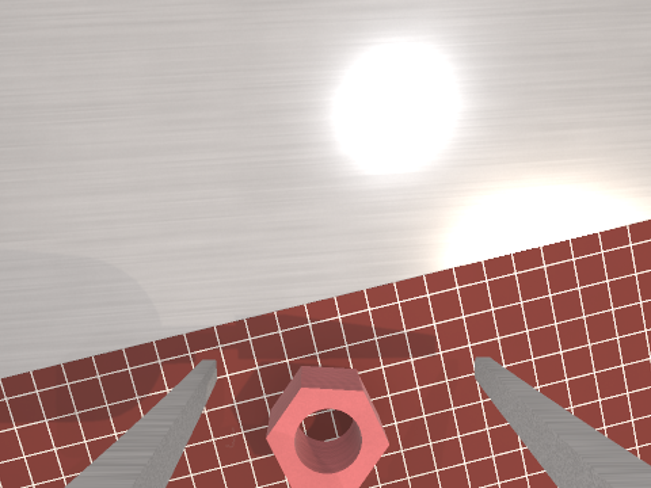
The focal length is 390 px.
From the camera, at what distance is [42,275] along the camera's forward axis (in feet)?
0.49

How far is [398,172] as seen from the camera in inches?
6.13

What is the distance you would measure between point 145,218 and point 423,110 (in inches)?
4.58

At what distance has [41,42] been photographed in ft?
0.47

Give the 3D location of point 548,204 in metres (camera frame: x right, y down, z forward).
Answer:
(0.090, -0.016, 0.160)

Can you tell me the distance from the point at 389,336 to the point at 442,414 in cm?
4.0

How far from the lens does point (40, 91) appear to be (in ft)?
0.48

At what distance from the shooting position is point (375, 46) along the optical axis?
0.15 metres

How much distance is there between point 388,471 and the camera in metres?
0.16

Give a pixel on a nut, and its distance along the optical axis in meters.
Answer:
(326, 456), 0.152 meters

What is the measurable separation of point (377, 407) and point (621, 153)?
0.14 m

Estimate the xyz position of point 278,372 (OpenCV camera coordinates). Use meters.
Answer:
(-0.019, 0.052, 0.158)

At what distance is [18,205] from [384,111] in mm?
145

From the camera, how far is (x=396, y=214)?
0.515 feet

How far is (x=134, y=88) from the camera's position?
0.15 m
